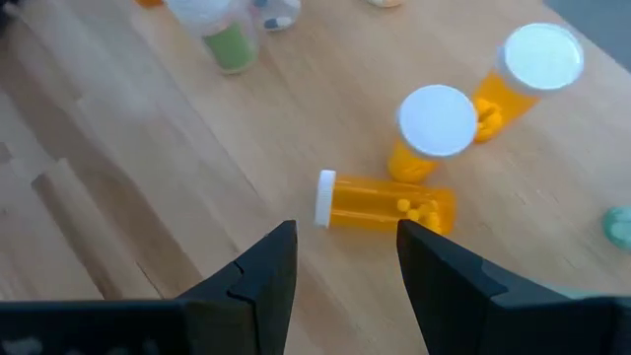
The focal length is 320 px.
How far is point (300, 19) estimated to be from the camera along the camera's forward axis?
0.630 feet

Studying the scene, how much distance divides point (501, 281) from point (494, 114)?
103mm

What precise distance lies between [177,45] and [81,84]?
255mm

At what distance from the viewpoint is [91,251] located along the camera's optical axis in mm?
320

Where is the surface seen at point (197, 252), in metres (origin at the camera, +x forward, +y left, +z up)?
(0.312, 0.121, -0.074)

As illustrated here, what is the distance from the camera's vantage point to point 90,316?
3.5cm

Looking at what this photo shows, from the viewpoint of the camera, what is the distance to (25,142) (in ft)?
1.159

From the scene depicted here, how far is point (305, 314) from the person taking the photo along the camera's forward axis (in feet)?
0.957

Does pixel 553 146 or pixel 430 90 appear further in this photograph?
pixel 553 146

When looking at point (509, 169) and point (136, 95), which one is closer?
point (509, 169)

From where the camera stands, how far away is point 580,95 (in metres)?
0.169

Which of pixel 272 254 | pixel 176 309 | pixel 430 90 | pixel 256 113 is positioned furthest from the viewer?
pixel 256 113

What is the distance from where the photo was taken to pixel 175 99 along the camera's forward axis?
351 mm

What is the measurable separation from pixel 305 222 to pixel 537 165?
12.3 centimetres

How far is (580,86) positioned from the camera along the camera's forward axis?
0.170 metres

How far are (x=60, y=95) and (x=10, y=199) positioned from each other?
4.94 inches

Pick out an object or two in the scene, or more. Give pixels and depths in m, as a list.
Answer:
- toppled orange bottle [384, 206]: 0.146 m

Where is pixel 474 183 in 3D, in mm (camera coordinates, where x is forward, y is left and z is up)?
(163, -78, -3)
